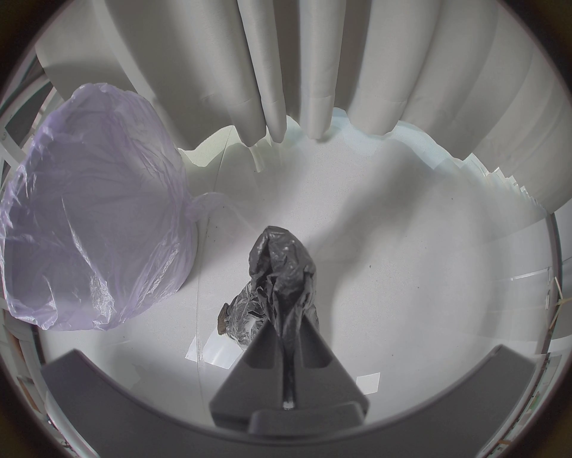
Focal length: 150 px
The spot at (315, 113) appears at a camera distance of 7.8 inches.
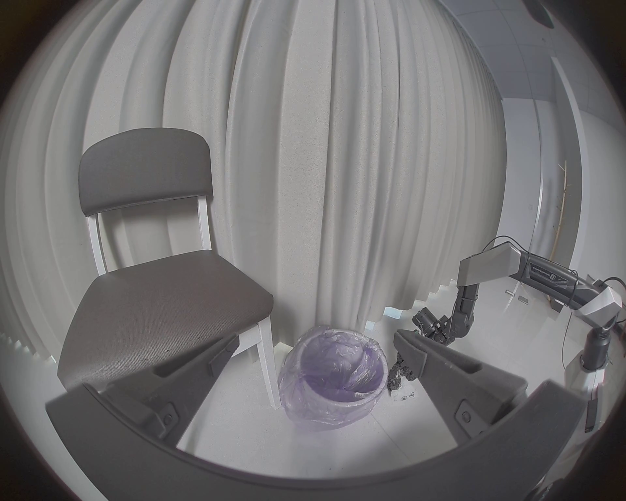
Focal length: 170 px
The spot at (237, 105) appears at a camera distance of 11.0 inches.
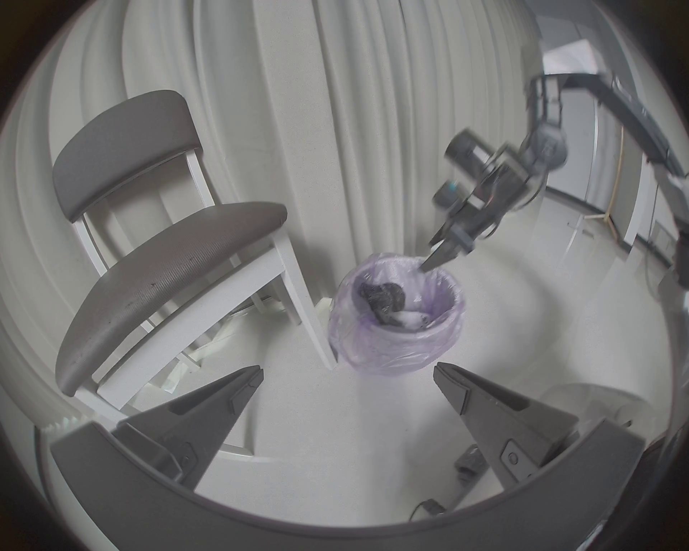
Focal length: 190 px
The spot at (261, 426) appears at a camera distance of 14.5 inches.
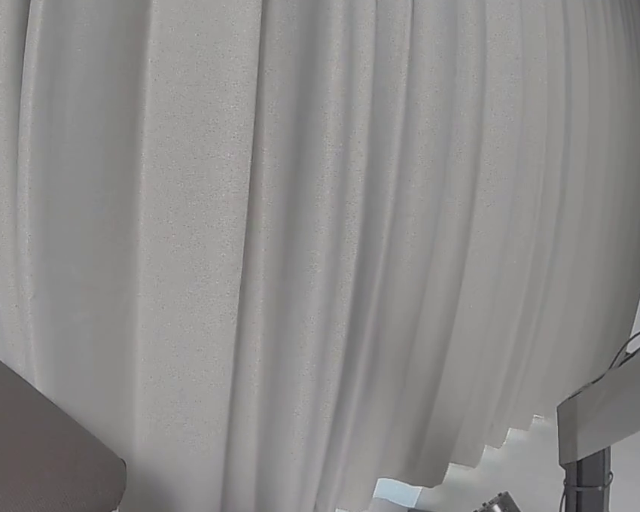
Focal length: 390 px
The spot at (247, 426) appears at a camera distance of 22.2 inches.
